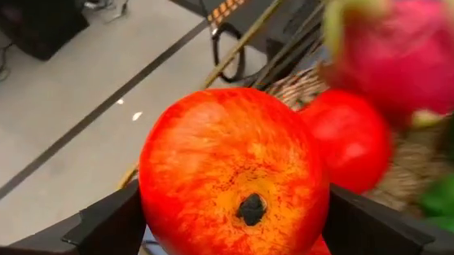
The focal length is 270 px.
Query: How far are the tips of the gripper jaws from the red apple? [inches]
Result: The red apple is 1.1 inches away.
